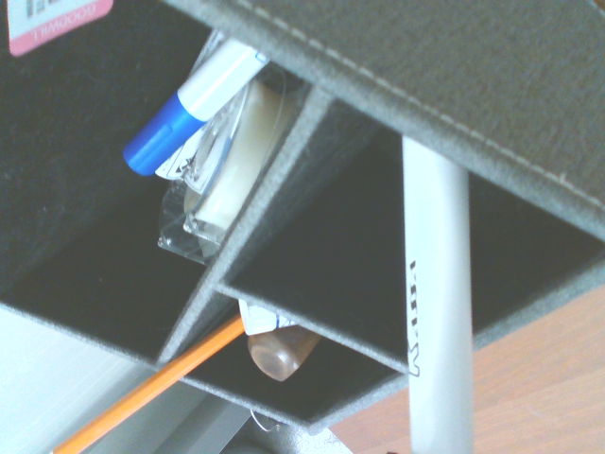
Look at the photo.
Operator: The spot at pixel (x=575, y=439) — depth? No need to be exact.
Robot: Approximately 261mm.
